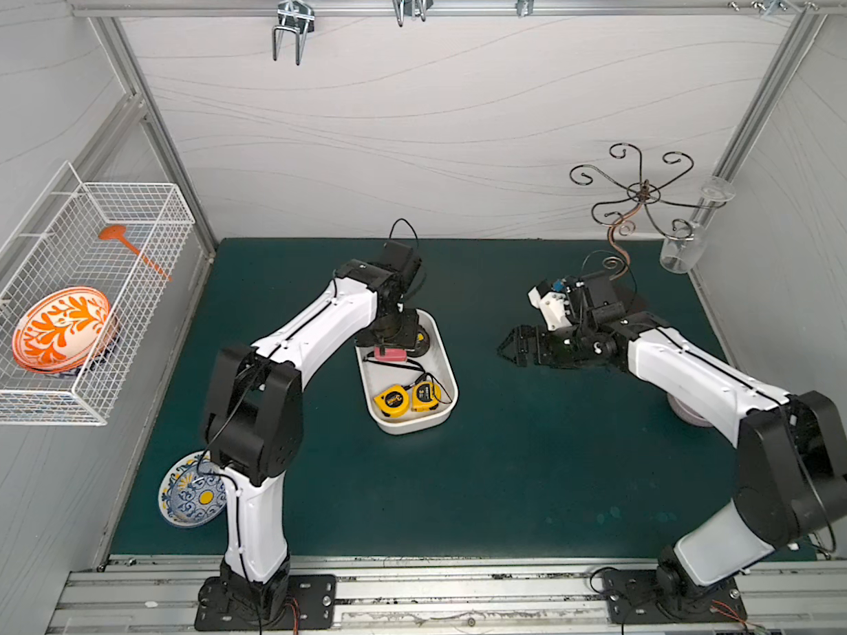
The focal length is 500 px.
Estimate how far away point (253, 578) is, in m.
0.624
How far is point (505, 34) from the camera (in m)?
0.890
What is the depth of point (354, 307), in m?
0.625
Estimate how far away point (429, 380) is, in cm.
96.5
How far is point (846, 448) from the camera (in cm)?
47.2
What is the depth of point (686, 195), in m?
0.867
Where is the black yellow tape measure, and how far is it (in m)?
(426, 395), 0.941 m
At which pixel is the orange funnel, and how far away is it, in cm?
(110, 232), 79.6 cm
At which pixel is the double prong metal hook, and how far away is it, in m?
(296, 15), 0.797 m
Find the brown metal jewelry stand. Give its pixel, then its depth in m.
(618, 210), 0.827 m
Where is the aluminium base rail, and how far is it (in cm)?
(374, 592), 76.9 cm
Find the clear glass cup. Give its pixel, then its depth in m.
(686, 242), 0.922 m
